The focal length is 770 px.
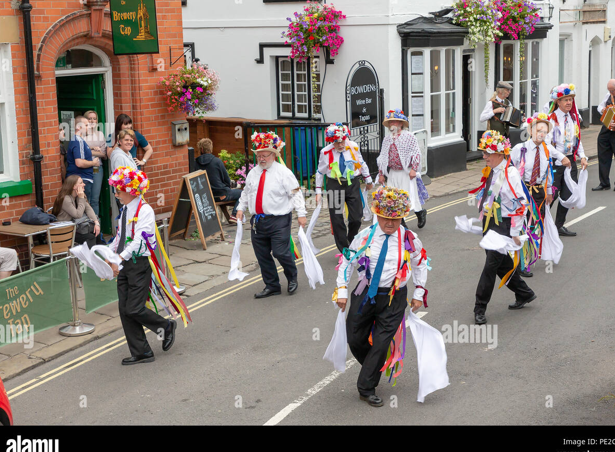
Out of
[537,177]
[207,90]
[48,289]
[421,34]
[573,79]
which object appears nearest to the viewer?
[48,289]

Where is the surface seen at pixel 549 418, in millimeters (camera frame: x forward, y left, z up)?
(5977, -1874, -1487)

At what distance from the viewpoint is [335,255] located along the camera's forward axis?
37.2 feet

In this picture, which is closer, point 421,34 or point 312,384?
point 312,384

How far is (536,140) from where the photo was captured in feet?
31.9

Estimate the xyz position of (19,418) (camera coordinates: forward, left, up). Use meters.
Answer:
(6.54, 2.41, -1.61)

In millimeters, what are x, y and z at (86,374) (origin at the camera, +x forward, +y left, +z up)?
(7424, 2113, -1418)

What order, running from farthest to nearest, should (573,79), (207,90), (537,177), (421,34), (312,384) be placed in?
(573,79), (421,34), (207,90), (537,177), (312,384)

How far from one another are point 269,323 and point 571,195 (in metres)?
5.36

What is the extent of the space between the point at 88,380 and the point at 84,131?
478 cm

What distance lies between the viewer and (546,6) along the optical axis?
21143 mm

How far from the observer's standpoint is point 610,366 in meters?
6.95

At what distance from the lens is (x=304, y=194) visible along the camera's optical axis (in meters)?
15.5

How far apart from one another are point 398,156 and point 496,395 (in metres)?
5.64

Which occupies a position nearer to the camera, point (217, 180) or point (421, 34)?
point (217, 180)

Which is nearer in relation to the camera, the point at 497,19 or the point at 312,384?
the point at 312,384

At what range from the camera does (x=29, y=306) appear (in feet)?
25.9

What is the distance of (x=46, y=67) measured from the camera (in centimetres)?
1057

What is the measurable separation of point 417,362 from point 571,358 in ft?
4.88

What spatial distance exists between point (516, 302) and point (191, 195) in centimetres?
533

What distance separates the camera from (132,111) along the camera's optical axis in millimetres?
11935

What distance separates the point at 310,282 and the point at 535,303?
2.63 metres

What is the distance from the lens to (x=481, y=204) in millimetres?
8524
